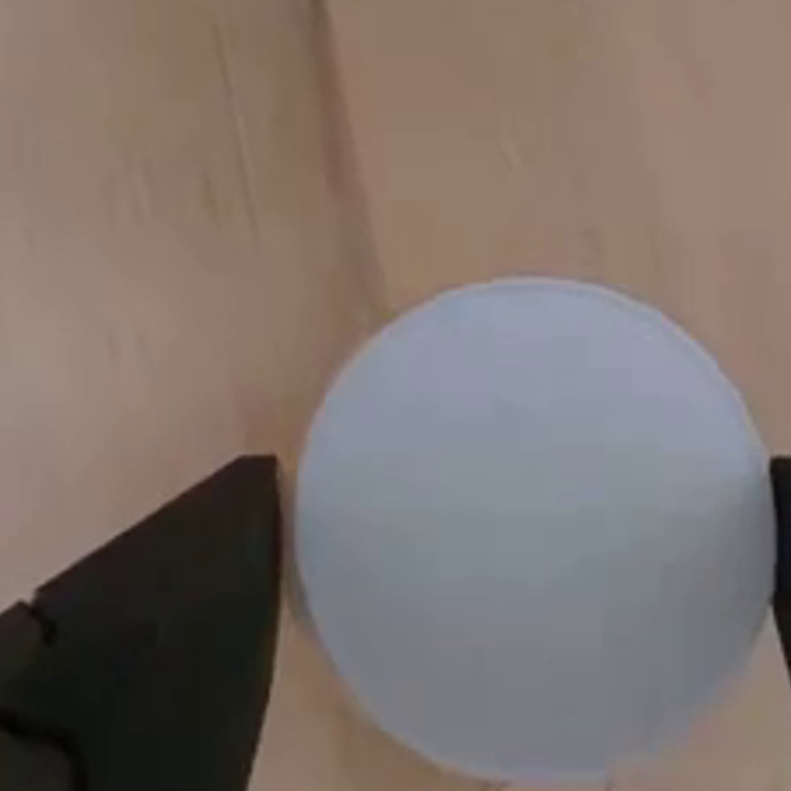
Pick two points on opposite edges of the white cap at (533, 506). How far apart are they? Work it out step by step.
True span: about 4.5 cm
Edges: (533, 278), (533, 785)
Span in the image = 785 - 278 = 507 px
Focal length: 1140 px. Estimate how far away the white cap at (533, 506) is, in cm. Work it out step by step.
Distance from the camera = focal length * true span / span in the image = 1140 * 4.5 / 507 = 10.1 cm
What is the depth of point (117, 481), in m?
0.16
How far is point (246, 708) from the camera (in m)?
0.09
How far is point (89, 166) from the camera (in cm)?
16.6
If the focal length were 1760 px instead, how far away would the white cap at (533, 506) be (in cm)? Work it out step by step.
Distance from the camera = focal length * true span / span in the image = 1760 * 4.5 / 507 = 15.6 cm
